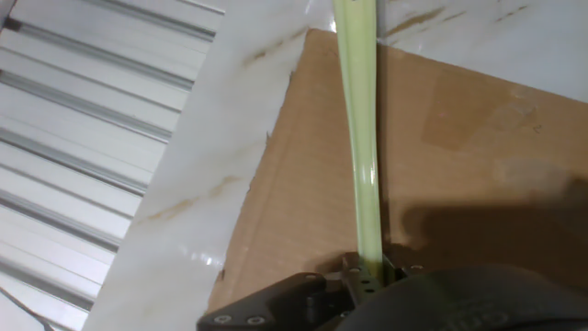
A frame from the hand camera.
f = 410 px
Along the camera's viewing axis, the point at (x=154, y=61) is 34 cm out.
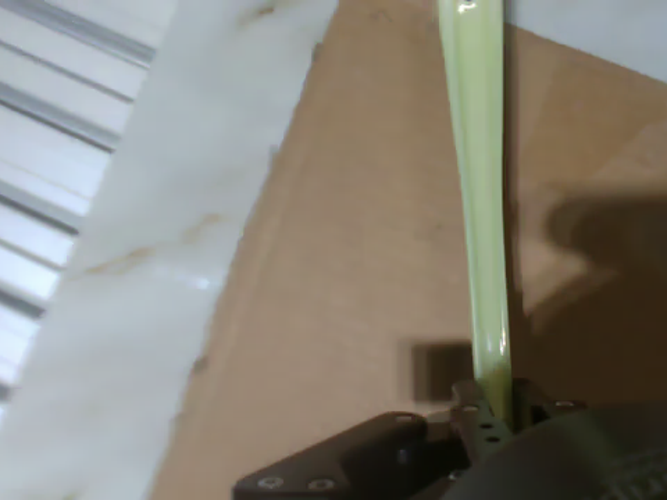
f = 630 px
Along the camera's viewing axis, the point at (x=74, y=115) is 37 cm out.
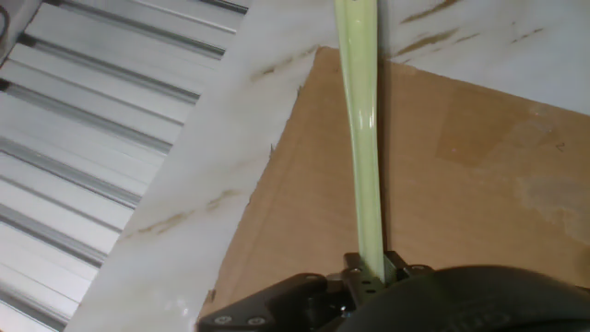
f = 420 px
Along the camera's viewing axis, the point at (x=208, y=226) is 29 cm out.
